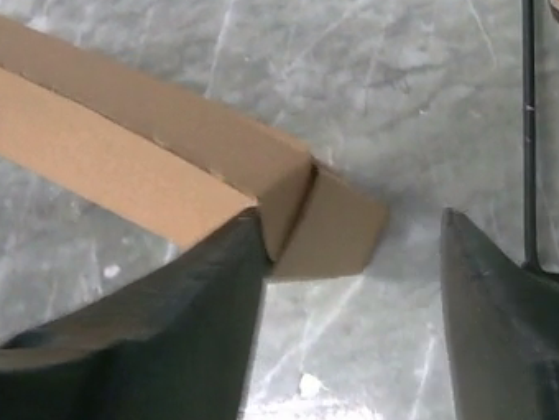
From this vantage point, how far off is point (x=406, y=63)?
[a] 9.4 centimetres
[b] 16.2 centimetres
[c] 28.0 centimetres
Answer:
[c]
please estimate depth for point (x=533, y=330)
[a] 2.4 centimetres
[b] 1.3 centimetres
[c] 7.9 centimetres
[d] 4.4 centimetres
Answer:
[c]
How far from the camera would you say point (x=191, y=279) is?
[a] 16.6 centimetres
[b] 10.5 centimetres
Answer:
[b]
What's the z-distance of point (x=378, y=158) from the camera?
[a] 28.3 centimetres
[b] 42.3 centimetres
[c] 63.4 centimetres
Answer:
[a]
How much more remote from the camera is point (x=487, y=280) than point (x=86, y=348)?
[a] 4.3 centimetres
[b] 0.7 centimetres
[c] 1.3 centimetres
[d] 2.4 centimetres
Answer:
[d]
